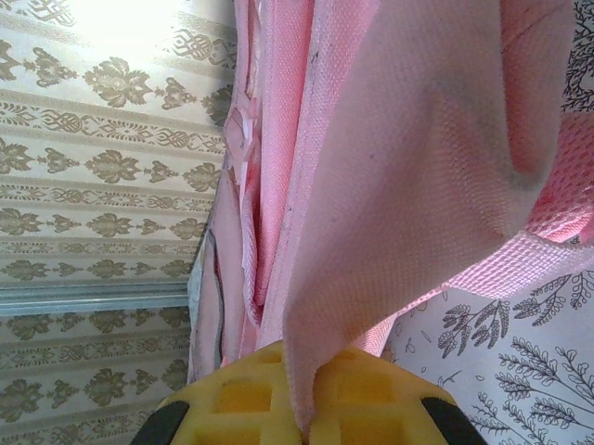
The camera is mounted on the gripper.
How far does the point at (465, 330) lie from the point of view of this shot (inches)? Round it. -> Somewhere near 7 in.
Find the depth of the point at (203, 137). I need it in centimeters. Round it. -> Maybe 52 cm.
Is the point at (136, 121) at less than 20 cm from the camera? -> no
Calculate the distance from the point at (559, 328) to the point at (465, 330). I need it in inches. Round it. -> They're about 2 in apart.
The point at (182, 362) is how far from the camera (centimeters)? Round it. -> About 76 cm from the camera.
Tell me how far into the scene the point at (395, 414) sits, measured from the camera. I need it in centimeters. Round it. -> Estimated at 6 cm.
